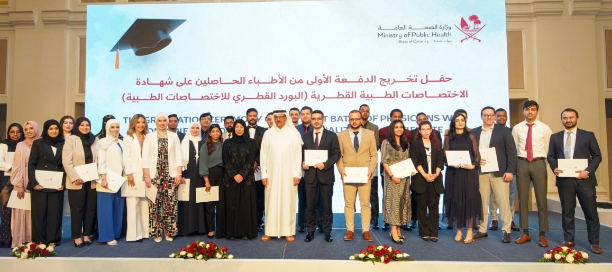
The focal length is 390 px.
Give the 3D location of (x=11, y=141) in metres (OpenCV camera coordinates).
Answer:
(-3.20, 0.06, 4.20)

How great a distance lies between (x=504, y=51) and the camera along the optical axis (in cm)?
592

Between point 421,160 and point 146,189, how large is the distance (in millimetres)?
2841

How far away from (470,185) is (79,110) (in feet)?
20.4

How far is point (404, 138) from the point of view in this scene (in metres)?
3.98

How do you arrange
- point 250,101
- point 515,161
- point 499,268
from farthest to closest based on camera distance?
point 250,101 > point 515,161 > point 499,268

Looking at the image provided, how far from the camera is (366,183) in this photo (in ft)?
13.3

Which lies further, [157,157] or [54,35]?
[54,35]

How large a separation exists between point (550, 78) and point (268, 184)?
16.3 ft

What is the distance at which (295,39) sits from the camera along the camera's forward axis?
6087 millimetres

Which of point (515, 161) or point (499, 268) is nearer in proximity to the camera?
point (499, 268)

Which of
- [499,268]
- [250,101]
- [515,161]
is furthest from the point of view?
[250,101]

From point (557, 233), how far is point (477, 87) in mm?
2352

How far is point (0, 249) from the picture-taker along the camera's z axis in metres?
3.86

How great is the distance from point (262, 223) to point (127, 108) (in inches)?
115

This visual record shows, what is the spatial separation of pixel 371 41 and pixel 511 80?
2388 millimetres

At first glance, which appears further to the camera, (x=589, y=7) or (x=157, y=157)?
(x=589, y=7)

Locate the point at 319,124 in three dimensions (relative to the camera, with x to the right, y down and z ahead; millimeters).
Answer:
(139, -117, 4091)

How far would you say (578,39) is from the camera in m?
6.21

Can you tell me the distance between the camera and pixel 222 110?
602 centimetres

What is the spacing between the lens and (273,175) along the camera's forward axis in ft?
13.4

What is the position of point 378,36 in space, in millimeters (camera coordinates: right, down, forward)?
(1126, -1554, 6056)

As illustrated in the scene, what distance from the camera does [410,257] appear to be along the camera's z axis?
134 inches
